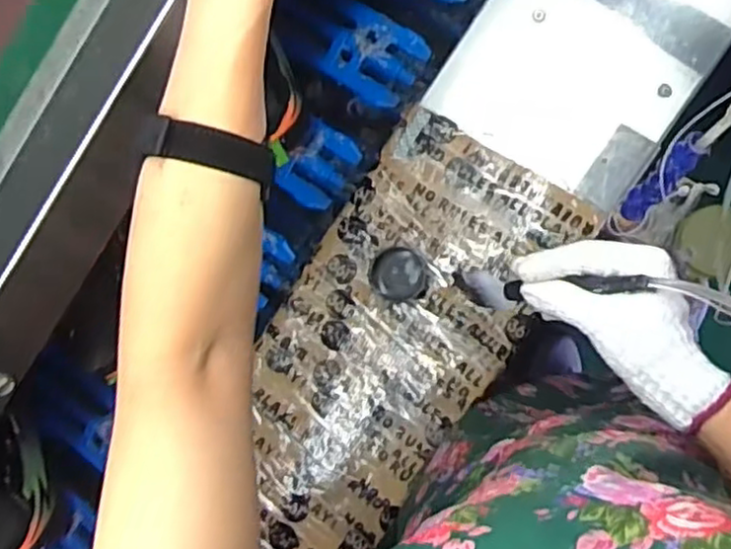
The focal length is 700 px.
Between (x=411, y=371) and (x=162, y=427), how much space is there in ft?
1.423

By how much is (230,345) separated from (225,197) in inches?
3.15

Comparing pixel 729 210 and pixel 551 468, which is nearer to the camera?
pixel 551 468

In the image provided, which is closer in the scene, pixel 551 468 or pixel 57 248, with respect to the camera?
pixel 551 468

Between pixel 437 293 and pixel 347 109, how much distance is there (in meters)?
0.624

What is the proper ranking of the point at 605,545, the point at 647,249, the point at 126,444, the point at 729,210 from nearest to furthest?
the point at 605,545
the point at 126,444
the point at 647,249
the point at 729,210

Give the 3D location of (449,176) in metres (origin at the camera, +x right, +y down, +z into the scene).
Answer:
(0.090, -0.105, 0.751)

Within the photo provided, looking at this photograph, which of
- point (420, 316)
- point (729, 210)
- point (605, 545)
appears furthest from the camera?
point (420, 316)

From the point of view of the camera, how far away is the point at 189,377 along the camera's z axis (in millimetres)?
369

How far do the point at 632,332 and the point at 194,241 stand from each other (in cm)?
28.0

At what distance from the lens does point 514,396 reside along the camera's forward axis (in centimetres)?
79.4

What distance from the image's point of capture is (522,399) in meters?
0.802

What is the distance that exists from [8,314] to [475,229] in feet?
1.481

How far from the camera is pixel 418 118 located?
2.475 ft

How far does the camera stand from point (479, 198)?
742 mm

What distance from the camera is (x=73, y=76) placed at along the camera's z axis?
1.412 ft

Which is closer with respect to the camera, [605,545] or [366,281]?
[605,545]

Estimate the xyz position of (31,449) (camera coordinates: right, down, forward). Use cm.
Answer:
(-40.3, 21.1, 86.8)

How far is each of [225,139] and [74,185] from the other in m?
0.128

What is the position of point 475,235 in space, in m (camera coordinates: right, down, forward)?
(0.118, -0.041, 0.743)

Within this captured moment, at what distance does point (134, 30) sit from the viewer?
42.1cm

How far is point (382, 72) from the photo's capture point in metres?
0.791

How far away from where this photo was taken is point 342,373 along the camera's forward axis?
78.8 centimetres
